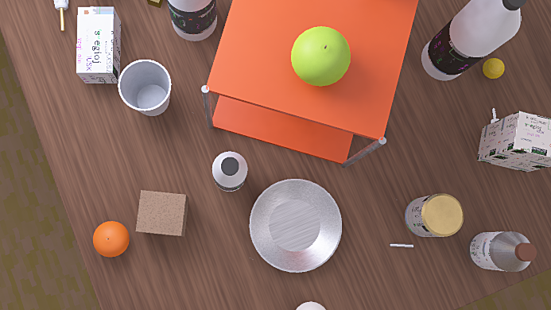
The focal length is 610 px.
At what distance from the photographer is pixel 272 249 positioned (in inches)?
44.57

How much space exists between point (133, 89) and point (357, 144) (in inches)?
17.20

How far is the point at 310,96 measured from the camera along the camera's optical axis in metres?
0.888

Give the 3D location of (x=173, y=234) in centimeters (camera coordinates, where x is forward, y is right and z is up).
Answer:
(105.3, -17.6, -13.6)

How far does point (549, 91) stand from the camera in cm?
122.8

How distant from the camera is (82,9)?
1099mm

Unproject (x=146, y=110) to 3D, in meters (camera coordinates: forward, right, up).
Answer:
(1.052, -0.223, 0.076)

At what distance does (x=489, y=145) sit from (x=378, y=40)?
1.235 ft

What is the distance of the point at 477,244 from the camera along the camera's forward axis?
1.127 meters

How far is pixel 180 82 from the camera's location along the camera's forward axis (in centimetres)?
117.3

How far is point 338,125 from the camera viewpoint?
2.904 ft

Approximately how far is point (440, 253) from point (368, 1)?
0.513m

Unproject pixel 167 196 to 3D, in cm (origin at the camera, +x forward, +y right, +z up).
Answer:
(106.1, -18.8, -7.3)

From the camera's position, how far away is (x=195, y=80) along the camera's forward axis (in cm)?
117.6

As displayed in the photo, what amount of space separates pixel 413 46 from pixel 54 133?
715 mm

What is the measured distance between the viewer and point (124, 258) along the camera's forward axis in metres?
1.119

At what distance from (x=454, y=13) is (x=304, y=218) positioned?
1.677 ft
